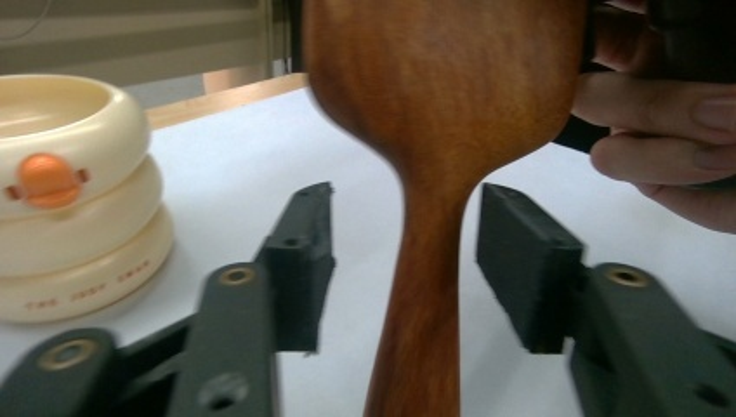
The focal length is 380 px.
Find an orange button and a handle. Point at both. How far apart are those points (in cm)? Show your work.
Orange button: pixel (47, 179), depth ≈ 14.8 cm
Handle: pixel (426, 287), depth ≈ 9.1 cm
Difference in the image plane ≈ 14.5 cm
Depth difference = 14.8 - 9.1 = 5.7 cm
Straight-line distance = √(difference in the image plane² + depth difference²) = √(14.5² + 5.7²) = 15.6 cm
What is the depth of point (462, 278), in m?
0.248
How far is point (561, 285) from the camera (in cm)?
7.9
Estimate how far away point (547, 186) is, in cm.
35.9
